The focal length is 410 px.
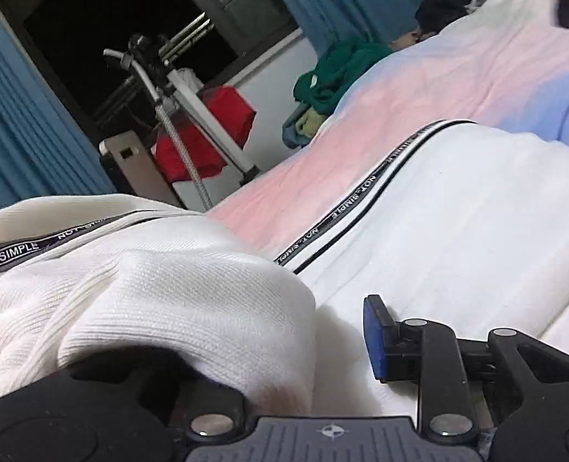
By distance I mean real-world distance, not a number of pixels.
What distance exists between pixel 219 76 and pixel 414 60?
1.493 meters

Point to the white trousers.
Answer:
(466,210)

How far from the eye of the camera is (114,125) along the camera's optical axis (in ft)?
7.450

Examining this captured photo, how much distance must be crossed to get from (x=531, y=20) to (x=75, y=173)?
2014 mm

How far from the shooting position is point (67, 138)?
181.9 cm

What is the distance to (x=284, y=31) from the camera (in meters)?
1.779

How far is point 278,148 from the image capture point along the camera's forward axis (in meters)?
1.871

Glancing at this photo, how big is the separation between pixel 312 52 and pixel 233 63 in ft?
1.231

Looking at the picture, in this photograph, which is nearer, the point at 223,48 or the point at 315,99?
the point at 315,99

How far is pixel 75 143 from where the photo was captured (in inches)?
72.11

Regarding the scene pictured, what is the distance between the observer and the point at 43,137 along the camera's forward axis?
5.930 feet

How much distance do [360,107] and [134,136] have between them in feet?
3.690

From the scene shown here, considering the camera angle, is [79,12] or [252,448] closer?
[252,448]

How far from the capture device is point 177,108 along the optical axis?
53.45 inches

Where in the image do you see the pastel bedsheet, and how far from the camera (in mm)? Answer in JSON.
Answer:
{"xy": [493, 85], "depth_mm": 345}

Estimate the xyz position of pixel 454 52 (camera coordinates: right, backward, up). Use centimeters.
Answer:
(22.5, -48.3, 24.2)

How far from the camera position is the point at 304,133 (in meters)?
1.605

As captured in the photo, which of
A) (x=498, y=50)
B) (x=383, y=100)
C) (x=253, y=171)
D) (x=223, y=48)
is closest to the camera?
(x=498, y=50)

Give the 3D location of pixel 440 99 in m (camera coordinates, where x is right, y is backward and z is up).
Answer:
(0.167, -0.404, 0.142)
